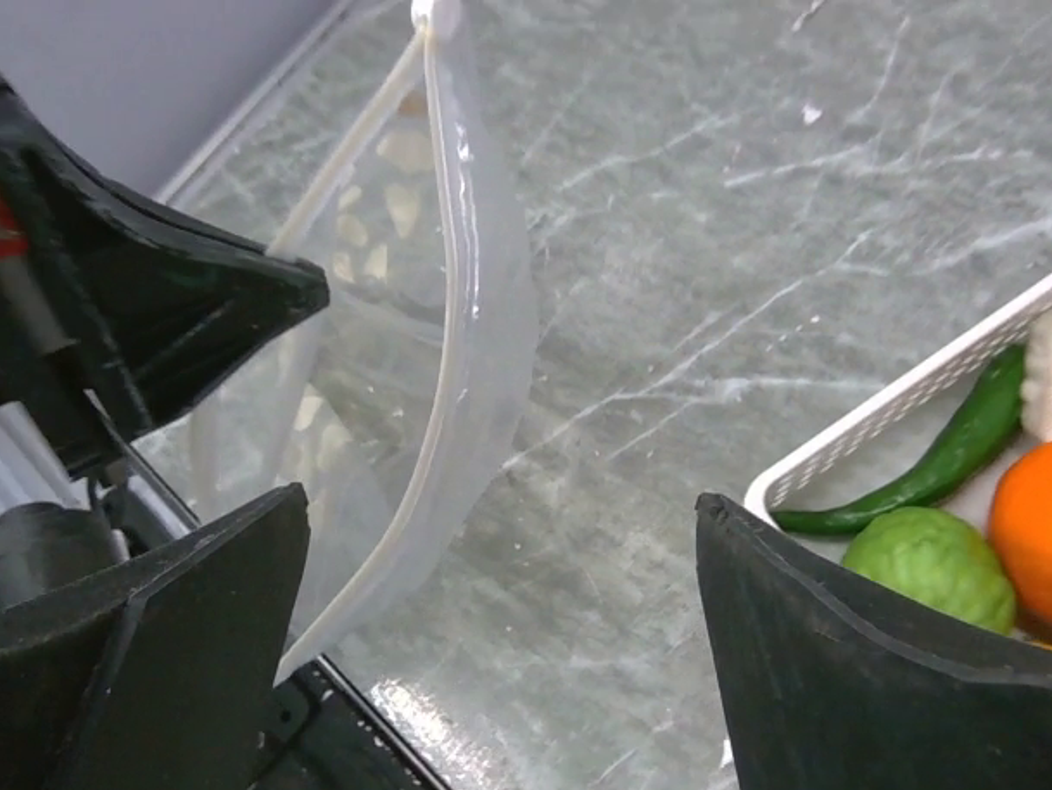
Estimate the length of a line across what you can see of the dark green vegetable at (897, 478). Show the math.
Physical span ≈ 11.6 cm
Edge pixels: (817, 535), (1020, 391)
Span in pixels = √((1020 - 817)² + (535 - 391)²) = 249 px
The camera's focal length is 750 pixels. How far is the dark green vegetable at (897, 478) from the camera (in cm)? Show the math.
Depth = focal length × physical span / span in pixels = 750 × 11.6 / 249 = 34.9 cm
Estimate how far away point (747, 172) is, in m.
0.46
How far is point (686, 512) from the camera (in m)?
0.41
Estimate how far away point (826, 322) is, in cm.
41.9
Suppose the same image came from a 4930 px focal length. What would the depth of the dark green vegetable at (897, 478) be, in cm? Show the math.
Depth = focal length × physical span / span in pixels = 4930 × 11.6 / 249 = 229.7 cm
